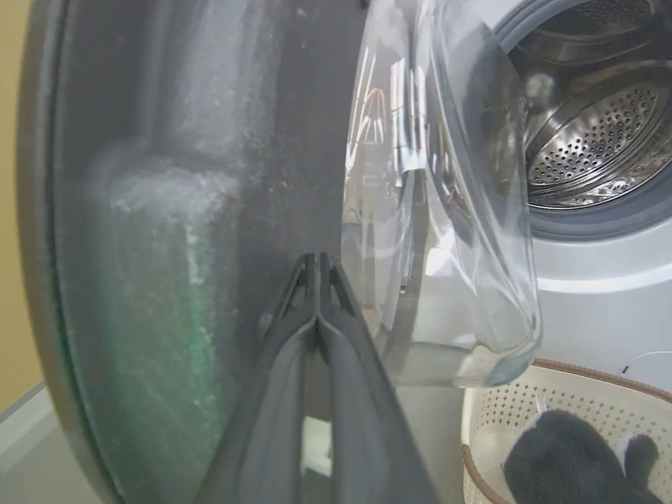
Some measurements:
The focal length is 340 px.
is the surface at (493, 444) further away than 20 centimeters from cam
yep
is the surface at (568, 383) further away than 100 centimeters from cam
nope
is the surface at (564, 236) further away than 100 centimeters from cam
nope
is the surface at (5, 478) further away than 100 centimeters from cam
nope
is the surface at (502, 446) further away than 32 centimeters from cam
yep
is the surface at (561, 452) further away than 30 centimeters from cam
yep
